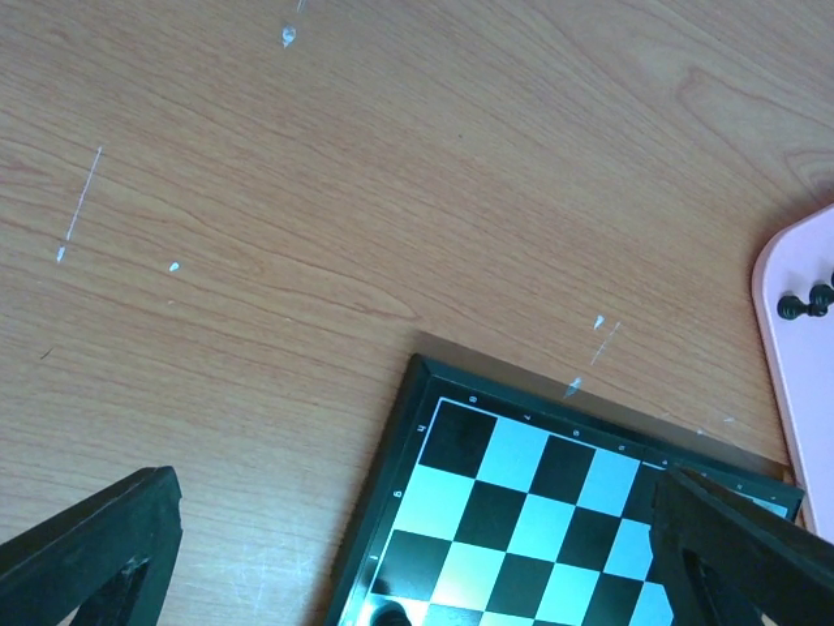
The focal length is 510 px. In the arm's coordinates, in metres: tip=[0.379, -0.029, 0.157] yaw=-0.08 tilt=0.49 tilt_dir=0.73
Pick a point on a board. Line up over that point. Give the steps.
Board: pixel (504, 509)
Spot straight below the gripper: (306, 366)
Error right in the image ≈ 0.093 m
Error up in the image ≈ -0.075 m
Image right, in the arm's axes = (cos(yaw), sin(yaw)) = (cos(-0.08), sin(-0.08)) = (0.997, -0.080)
Image up, in the arm's axes = (-sin(yaw), cos(yaw)) = (0.080, 0.997)
Move = error right × image right + error up × image up = 0.093 × (0.997, -0.080) + (-0.075) × (0.080, 0.997) = (0.087, -0.082) m
New position = tip + move = (0.379, -0.029) + (0.087, -0.082) = (0.466, -0.111) m
Distance to move = √(0.087² + (-0.082)²) = 0.120 m
Lined up already (within 0.02 m)? 0.120 ≥ 0.02, so no
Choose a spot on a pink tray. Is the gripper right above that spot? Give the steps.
Pink tray: pixel (798, 260)
Spot straight below the gripper: (306, 366)
Error right in the image ≈ 0.306 m
Error up in the image ≈ 0.051 m
Image right, in the arm's axes = (cos(yaw), sin(yaw)) = (cos(-0.08), sin(-0.08)) = (0.997, -0.080)
Image up, in the arm's axes = (-sin(yaw), cos(yaw)) = (0.080, 0.997)
Move = error right × image right + error up × image up = 0.306 × (0.997, -0.080) + 0.051 × (0.080, 0.997) = (0.309, 0.026) m
New position = tip + move = (0.379, -0.029) + (0.309, 0.026) = (0.688, -0.003) m
Distance to move = √(0.309² + 0.026²) = 0.310 m
Lined up (within 0.02 m)? 0.310 ≥ 0.02, so no
